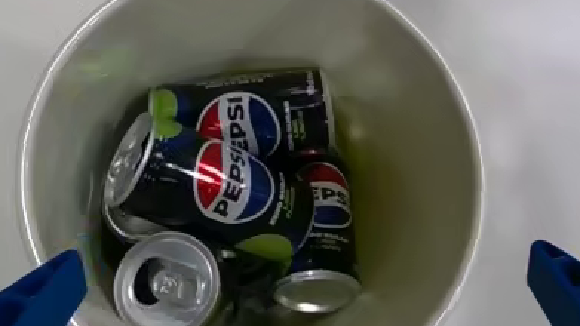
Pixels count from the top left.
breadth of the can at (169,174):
5.0 cm
